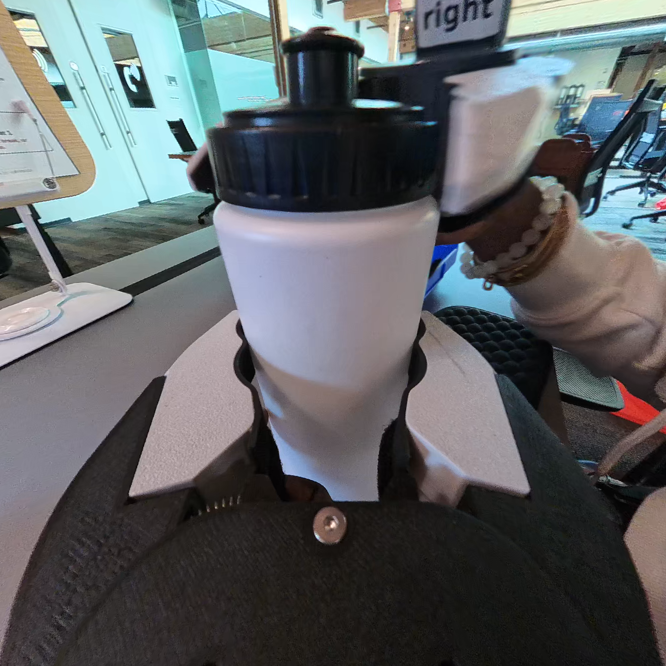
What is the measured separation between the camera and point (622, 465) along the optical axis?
1.753 ft

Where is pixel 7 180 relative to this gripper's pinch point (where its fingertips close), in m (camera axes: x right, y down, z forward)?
(-0.365, -0.161, 0.170)

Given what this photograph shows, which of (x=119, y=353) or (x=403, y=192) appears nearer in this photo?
(x=403, y=192)

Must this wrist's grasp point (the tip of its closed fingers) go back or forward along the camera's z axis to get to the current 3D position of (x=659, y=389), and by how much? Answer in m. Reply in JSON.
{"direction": "forward", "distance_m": 0.070}

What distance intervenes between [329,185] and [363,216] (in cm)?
1.0

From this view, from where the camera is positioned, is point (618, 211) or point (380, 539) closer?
point (380, 539)

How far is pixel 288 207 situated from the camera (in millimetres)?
64

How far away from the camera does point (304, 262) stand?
68 mm

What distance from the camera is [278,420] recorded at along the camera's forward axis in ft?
0.376

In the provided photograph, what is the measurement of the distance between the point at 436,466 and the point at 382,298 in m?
0.044

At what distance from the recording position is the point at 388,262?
7.2 centimetres

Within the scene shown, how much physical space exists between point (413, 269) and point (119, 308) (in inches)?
18.65

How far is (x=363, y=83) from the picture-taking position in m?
0.134

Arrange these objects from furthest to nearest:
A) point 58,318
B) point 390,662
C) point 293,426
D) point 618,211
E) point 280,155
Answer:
point 618,211 > point 58,318 > point 293,426 > point 280,155 > point 390,662

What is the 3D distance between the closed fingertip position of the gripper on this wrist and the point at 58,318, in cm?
44.9

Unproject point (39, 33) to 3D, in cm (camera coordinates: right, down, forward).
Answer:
(-316.7, -323.8, 301.7)

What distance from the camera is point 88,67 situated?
11.215 ft

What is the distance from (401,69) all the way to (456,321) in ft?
0.799

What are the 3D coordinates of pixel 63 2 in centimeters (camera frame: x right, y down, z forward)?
(-299.6, -368.3, 311.2)

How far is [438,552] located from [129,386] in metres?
0.324

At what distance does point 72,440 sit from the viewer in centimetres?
23.4

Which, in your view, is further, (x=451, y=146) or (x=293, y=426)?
(x=293, y=426)

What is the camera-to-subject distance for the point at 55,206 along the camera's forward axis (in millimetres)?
3484

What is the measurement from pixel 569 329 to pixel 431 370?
19.3 cm

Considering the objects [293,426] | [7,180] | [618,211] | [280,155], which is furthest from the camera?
[618,211]

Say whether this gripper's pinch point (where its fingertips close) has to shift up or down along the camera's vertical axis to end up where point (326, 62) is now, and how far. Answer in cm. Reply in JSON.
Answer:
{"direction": "up", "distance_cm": 5.2}

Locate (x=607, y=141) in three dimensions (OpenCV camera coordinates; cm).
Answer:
(141.4, -98.4, 143.7)
